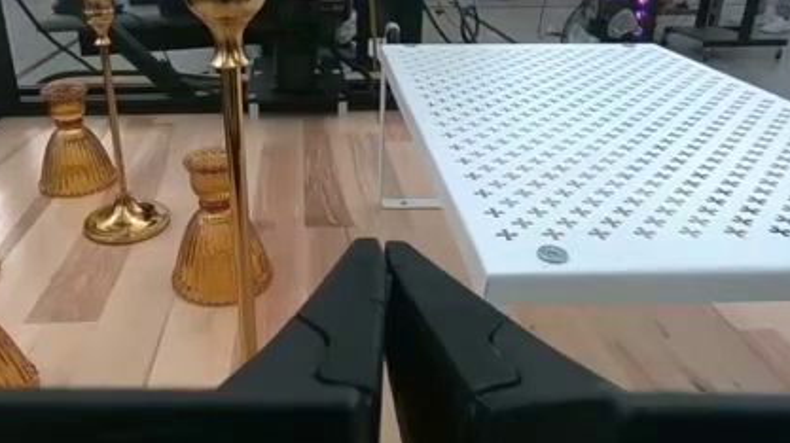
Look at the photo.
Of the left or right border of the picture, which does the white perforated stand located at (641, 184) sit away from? left
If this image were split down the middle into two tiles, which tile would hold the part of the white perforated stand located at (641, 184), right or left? right
